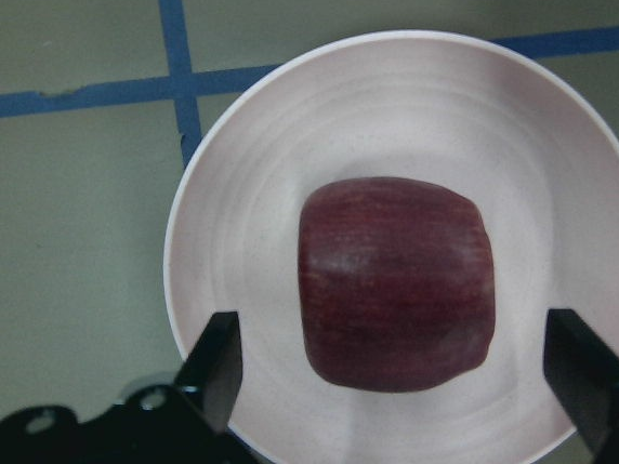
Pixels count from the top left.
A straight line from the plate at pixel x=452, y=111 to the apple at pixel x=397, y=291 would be 9.3 cm long.
